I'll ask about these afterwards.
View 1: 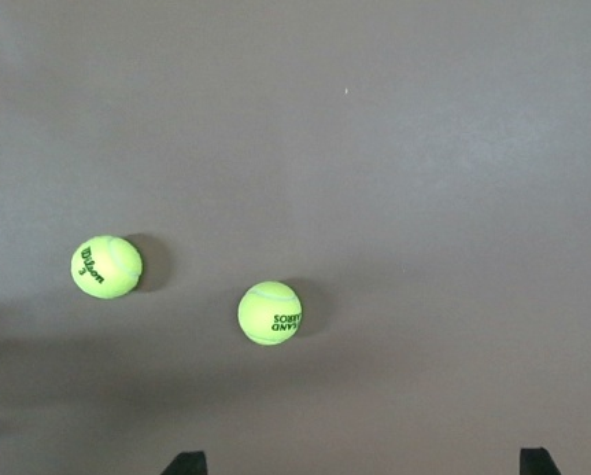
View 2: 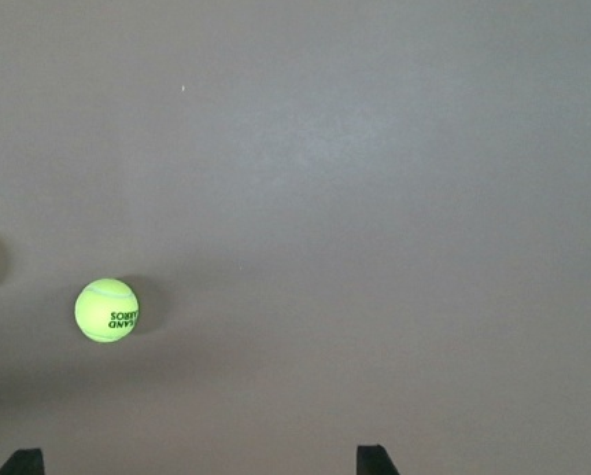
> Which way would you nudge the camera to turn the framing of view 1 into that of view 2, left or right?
Right
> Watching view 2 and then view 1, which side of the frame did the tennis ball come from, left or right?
Left
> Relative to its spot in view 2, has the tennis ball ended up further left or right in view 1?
Right
